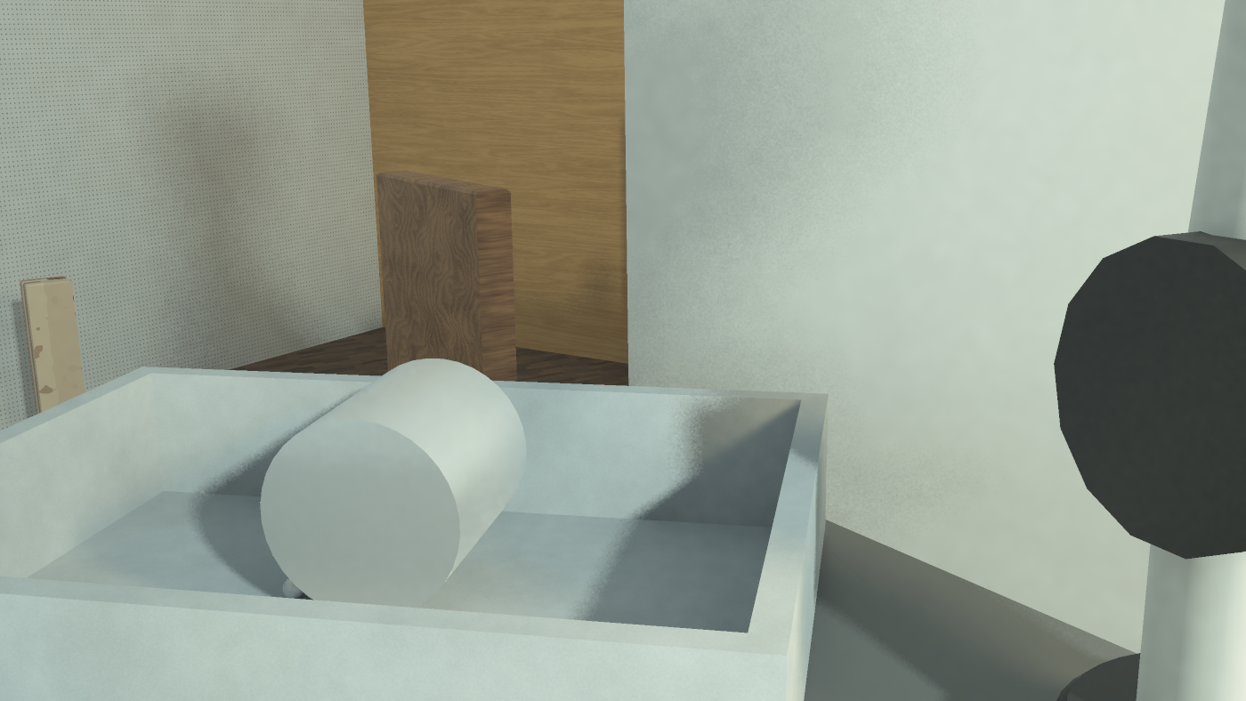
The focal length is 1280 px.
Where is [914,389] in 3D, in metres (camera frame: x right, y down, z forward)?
(0.174, 0.023, 0.765)

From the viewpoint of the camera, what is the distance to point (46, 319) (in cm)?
316.2

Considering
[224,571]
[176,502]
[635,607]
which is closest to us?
[635,607]

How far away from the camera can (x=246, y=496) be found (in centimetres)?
74.8

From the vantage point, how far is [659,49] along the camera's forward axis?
927 mm

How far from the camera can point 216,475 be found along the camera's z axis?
29.54 inches

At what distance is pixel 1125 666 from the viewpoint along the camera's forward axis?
0.474 m

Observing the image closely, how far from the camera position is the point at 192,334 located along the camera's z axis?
4330 millimetres

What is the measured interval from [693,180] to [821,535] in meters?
0.350

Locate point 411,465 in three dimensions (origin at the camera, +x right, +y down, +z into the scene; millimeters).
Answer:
(-88, 48, 535)

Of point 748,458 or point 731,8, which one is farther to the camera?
point 731,8

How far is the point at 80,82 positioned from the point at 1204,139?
3.997 metres

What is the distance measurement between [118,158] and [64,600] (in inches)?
153.05

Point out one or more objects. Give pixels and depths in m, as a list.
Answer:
- mug (393, 486): 0.539 m

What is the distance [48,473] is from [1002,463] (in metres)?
0.508

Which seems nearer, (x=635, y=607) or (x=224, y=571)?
(x=635, y=607)

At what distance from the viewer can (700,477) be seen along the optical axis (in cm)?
69.2

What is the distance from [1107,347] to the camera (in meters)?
0.399
